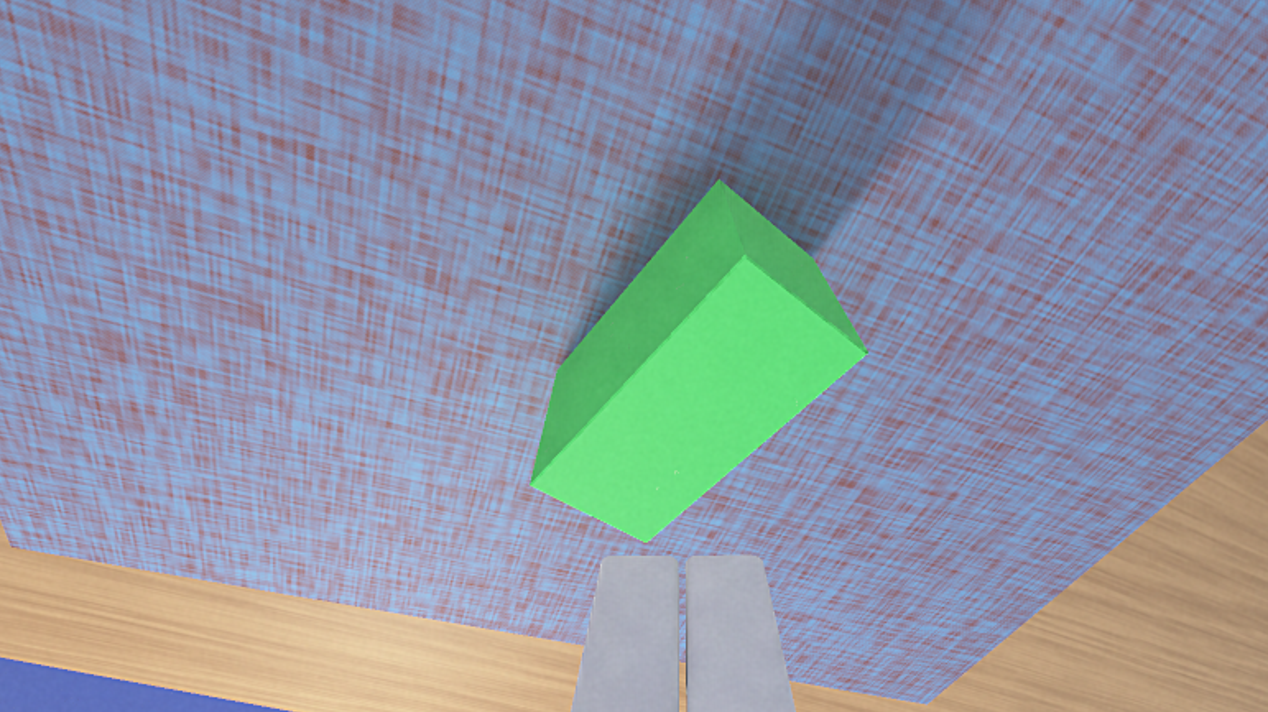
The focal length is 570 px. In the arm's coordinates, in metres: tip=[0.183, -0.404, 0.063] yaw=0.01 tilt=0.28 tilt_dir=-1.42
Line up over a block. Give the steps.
Block: at (691, 369)
Going straight down, the gripper lands at: (669, 359)
Gap right in the picture: about 0.006 m
Gap up in the picture: about -0.004 m
Picture right, in the arm's axes = (cos(yaw), sin(yaw)) = (cos(0.01), sin(0.01)) = (1.000, 0.010)
Picture up, in the arm's axes = (-sin(yaw), cos(yaw)) = (-0.010, 1.000)
Move = gap right * picture right + gap up * picture up = 0.006 * (1.000, 0.010) + (-0.004) * (-0.010, 1.000) = (0.006, -0.004) m
New position = tip + move = (0.183, -0.404) + (0.006, -0.004) = (0.189, -0.408) m
Distance to move = sqrt(0.006^2 + (-0.004)^2) = 0.007 m
Lined up before moving (within 0.02 m)? 0.007 < 0.02, so yes
